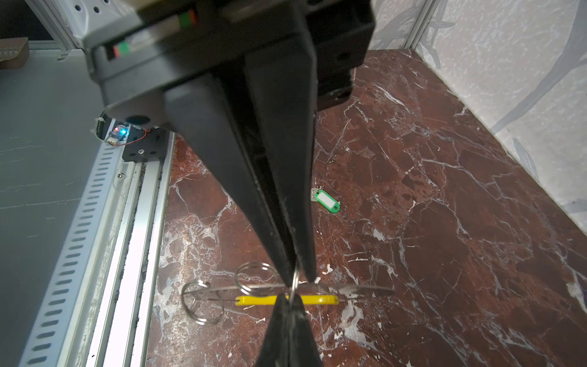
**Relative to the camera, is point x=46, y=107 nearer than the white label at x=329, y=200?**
no

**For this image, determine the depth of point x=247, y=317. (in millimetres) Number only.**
267

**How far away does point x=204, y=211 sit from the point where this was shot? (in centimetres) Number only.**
33.8

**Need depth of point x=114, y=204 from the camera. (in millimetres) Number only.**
333

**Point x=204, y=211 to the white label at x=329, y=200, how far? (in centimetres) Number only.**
21.0

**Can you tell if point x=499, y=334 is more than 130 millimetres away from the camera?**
yes

